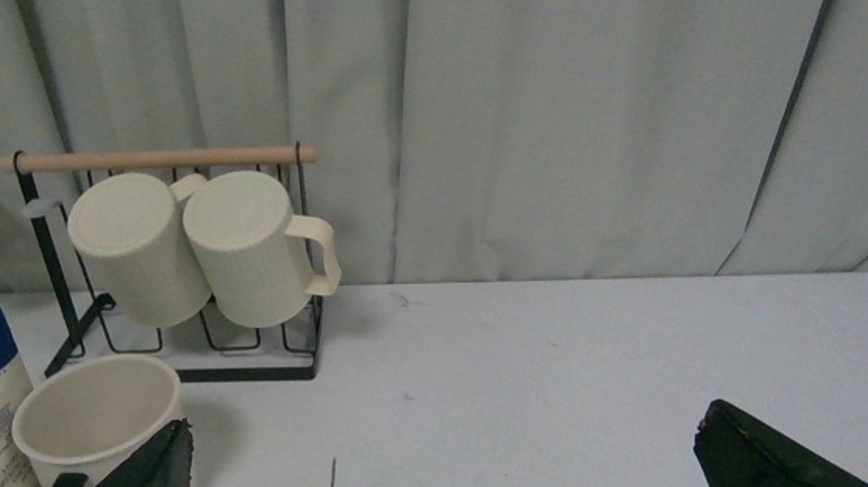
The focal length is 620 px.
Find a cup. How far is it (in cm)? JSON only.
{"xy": [249, 238], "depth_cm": 41.6}
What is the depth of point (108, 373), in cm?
40.9
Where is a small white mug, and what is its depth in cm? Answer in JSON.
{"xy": [81, 423], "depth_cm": 40.6}
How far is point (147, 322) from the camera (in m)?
0.486
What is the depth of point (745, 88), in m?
0.503
